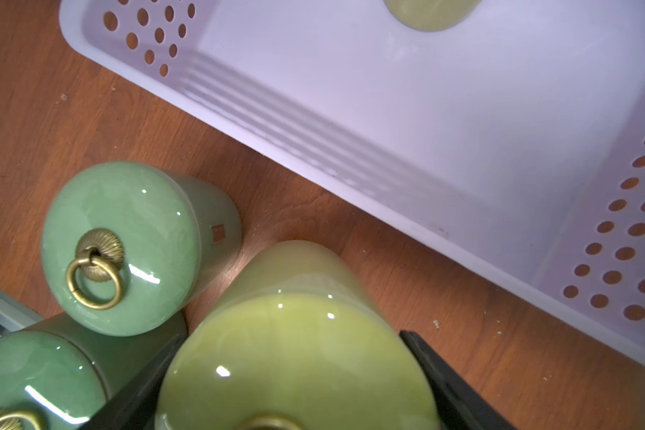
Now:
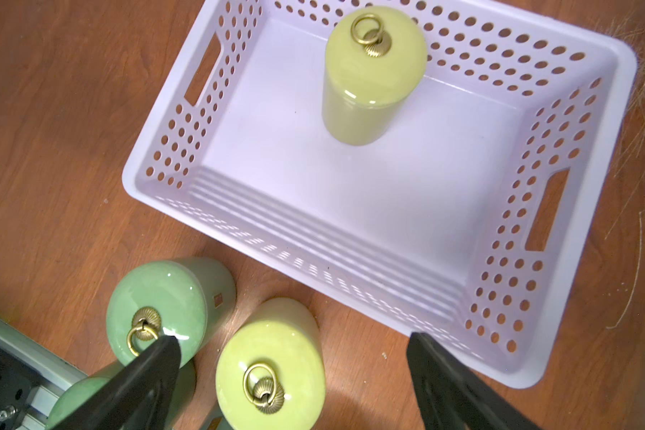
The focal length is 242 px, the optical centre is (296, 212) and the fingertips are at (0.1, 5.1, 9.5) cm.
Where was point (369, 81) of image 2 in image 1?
out of view
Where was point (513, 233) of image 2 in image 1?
out of view
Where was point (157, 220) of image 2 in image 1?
[135, 128]
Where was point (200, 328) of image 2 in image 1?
[190, 269]
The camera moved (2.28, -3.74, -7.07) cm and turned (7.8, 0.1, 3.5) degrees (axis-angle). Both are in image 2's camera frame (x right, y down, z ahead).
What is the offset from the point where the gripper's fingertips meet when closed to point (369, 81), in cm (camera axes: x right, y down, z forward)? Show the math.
In image 1: out of view, so can't triangulate
Depth by eye ≈ 18.6 cm
Right of the camera ≈ 5.6 cm
Down from the camera ≈ -9.4 cm
From the fingertips = (right, down, depth) − fingertips = (5.6, -9.4, 18.6) − (0.1, 5.1, 9.5) = (5.5, -14.5, 9.1) cm
Between the fingers? no
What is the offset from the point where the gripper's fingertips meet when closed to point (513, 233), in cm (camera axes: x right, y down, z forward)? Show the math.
In image 1: out of view, so can't triangulate
Depth by eye ≈ 21.2 cm
Right of the camera ≈ 19.1 cm
Down from the camera ≈ 1.7 cm
From the fingertips = (right, down, depth) − fingertips = (19.1, 1.7, 21.2) − (0.1, 5.1, 9.5) = (19.0, -3.4, 11.7) cm
Between the fingers? no
